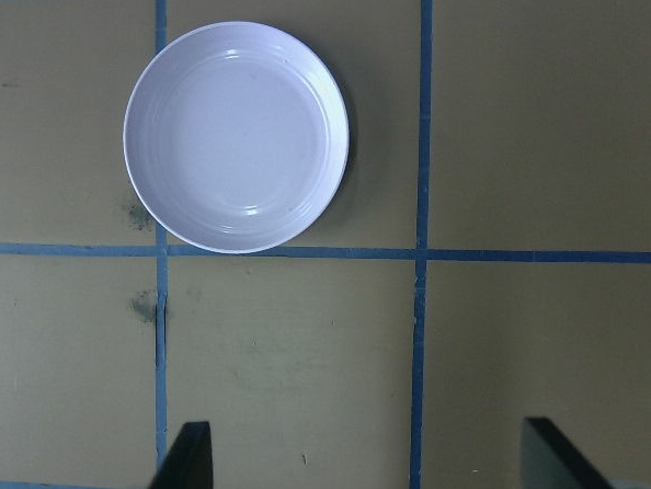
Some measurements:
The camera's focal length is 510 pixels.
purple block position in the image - purple block not found
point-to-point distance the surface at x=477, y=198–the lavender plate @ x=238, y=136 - 8.7 in
